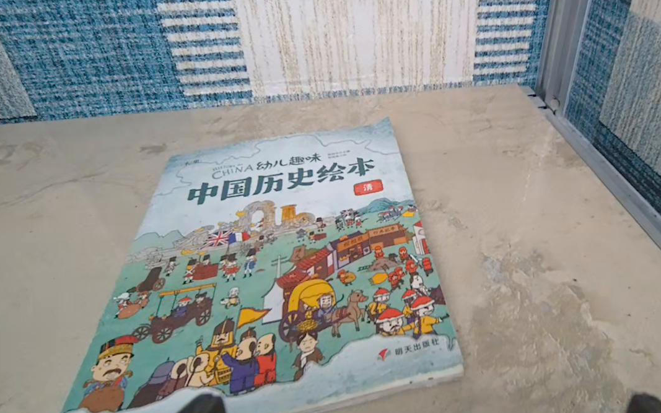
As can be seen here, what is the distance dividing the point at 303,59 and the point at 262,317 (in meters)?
0.310

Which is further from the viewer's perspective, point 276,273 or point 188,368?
point 276,273

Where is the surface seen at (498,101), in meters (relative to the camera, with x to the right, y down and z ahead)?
(0.184, -0.107, 0.426)

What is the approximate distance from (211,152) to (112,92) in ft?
0.568

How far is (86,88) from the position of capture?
496mm

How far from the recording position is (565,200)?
29.7cm

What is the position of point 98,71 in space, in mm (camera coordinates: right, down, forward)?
(-228, -130, 487)

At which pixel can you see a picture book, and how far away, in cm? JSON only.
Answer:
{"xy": [275, 279], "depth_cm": 27.6}

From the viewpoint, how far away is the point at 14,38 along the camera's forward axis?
0.468 metres

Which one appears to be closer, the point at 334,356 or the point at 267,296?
the point at 334,356

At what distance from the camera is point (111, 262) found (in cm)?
31.4

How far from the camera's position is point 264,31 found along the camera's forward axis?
0.464m

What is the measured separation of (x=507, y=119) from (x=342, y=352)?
0.283 m

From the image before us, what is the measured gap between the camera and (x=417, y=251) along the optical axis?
26.7 cm

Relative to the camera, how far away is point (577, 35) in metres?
0.404

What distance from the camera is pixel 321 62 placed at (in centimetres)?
48.4

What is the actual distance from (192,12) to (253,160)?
0.179 meters

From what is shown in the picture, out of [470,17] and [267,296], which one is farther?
[470,17]
